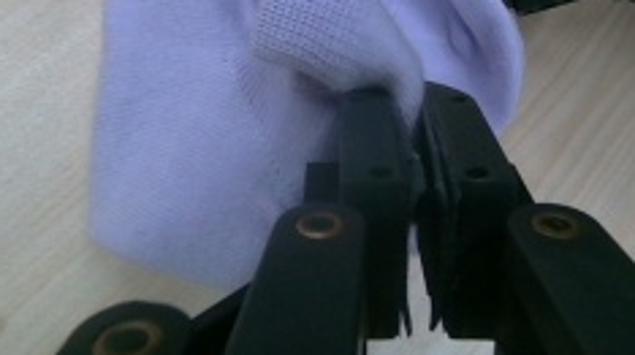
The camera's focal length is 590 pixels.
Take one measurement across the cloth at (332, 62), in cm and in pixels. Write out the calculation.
Physical span ~ 10.0 cm
Opposite edges: (105, 42), (519, 79)
Apparent span = sqrt((519 - 105)**2 + (79 - 42)**2) = 416 px
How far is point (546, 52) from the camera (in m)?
0.194
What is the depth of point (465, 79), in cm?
16.2
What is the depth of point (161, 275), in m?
0.121
